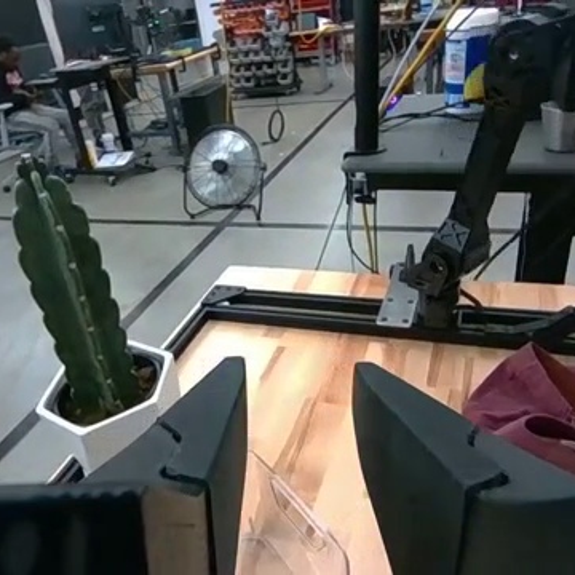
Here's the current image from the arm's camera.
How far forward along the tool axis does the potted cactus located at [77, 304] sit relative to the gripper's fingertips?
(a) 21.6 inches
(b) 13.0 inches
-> b
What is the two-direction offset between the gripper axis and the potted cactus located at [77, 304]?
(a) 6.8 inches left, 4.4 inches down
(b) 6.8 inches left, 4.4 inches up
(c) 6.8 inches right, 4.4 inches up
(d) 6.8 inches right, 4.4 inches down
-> a
